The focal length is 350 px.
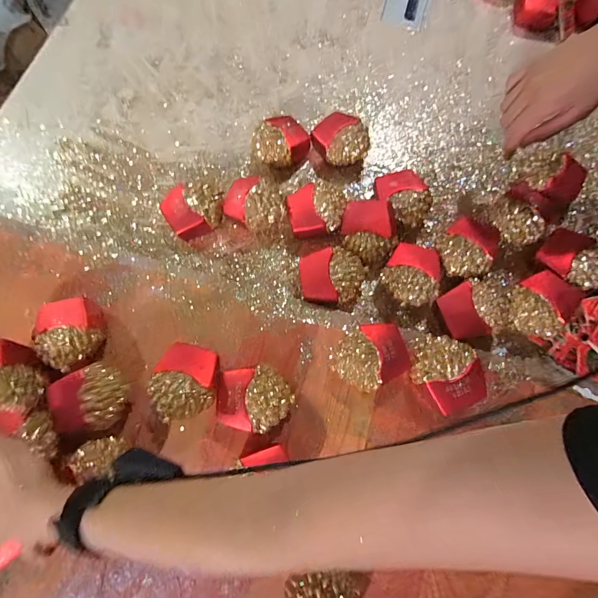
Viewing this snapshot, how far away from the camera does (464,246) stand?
450mm

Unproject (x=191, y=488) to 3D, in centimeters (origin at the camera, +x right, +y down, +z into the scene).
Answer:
(-8.1, 14.3, 26.2)

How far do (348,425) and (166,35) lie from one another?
713mm

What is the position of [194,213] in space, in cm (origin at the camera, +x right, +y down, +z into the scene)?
(-14.3, -11.8, 47.9)

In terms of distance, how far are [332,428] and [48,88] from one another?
0.701 metres

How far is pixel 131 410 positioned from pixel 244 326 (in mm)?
171

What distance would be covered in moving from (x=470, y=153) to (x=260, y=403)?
0.482m

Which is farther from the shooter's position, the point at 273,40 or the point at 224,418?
the point at 273,40

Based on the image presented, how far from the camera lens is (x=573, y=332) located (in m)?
0.441

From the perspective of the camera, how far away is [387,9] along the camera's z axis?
0.630m

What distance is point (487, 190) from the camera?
517 millimetres

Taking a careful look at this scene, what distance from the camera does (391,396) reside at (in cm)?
41.9

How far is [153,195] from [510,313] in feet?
1.701

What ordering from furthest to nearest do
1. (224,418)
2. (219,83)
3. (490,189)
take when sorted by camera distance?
(219,83) → (490,189) → (224,418)

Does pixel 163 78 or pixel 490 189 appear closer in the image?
pixel 490 189

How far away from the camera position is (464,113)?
56.5 cm

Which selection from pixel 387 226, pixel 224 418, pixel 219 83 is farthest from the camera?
pixel 219 83

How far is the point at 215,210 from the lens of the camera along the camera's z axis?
0.484m

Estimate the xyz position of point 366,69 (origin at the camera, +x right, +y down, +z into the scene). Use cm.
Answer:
(11.5, -39.2, 59.6)

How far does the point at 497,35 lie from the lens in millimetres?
602

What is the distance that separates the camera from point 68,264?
48.1cm

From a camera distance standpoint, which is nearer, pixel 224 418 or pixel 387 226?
pixel 224 418

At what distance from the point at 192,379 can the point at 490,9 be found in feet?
2.593
